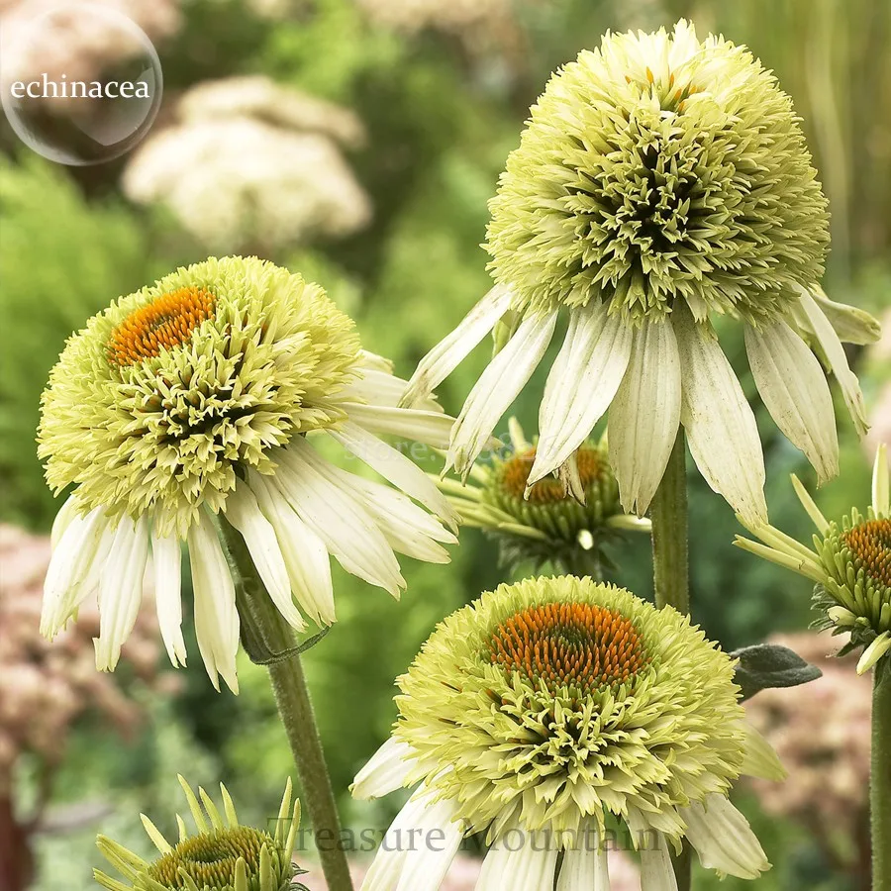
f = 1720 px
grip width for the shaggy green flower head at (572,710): 5.6 cm
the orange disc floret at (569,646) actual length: 2.5 cm
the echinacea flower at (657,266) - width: 8.0 cm
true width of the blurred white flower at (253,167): 8.8 cm
